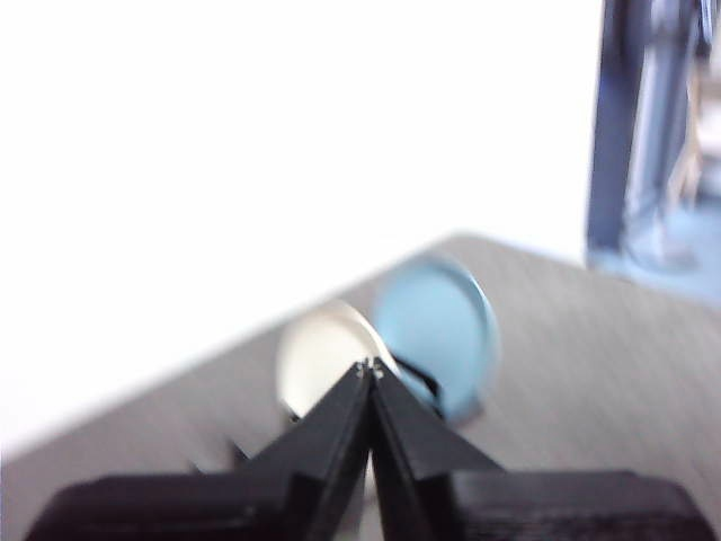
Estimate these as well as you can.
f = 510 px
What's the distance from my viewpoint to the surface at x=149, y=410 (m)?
0.758 m
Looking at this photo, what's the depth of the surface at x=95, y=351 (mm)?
740 mm
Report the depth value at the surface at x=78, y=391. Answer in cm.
73.6 cm
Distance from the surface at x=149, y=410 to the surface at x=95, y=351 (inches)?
4.6 in
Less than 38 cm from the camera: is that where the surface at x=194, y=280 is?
No
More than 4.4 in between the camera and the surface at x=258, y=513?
No
